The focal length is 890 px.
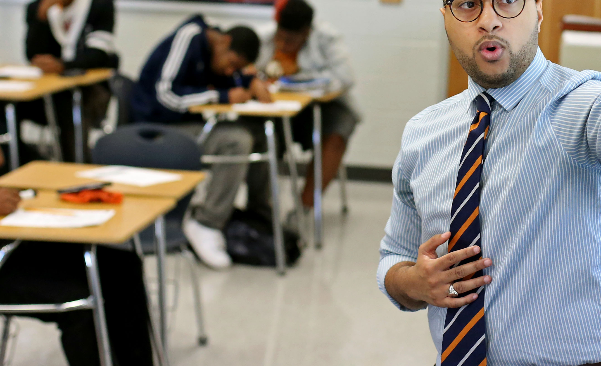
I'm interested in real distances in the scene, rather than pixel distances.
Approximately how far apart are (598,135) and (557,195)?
0.12 meters

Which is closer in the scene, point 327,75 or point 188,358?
point 188,358

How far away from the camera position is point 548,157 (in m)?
1.08

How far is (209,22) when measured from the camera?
214 inches

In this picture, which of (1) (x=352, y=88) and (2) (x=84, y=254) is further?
(1) (x=352, y=88)

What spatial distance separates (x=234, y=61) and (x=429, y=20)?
5.27ft

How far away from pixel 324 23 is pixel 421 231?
3.45 metres

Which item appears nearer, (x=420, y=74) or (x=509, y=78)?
(x=509, y=78)

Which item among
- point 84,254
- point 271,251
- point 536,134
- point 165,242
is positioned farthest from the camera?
point 271,251

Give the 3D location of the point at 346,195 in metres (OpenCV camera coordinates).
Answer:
(0.26, 0.07, 5.15)

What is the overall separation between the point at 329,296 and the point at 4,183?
58.3 inches

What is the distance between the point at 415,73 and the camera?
5.34m

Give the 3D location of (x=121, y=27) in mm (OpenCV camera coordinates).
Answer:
(-1117, -974, 5633)

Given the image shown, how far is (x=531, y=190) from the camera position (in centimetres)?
109

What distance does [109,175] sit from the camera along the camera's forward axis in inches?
112

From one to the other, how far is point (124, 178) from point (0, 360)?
2.09ft

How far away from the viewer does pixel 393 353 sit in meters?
3.14

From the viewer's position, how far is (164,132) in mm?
3299

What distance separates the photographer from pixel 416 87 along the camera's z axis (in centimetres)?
537

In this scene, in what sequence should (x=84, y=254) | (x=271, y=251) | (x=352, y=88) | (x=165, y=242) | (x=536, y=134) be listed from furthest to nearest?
(x=352, y=88)
(x=271, y=251)
(x=165, y=242)
(x=84, y=254)
(x=536, y=134)

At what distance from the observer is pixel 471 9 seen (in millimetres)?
1108

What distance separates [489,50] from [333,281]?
2832 millimetres

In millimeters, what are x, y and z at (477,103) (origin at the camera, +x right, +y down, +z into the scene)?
(235, -105, 1165)
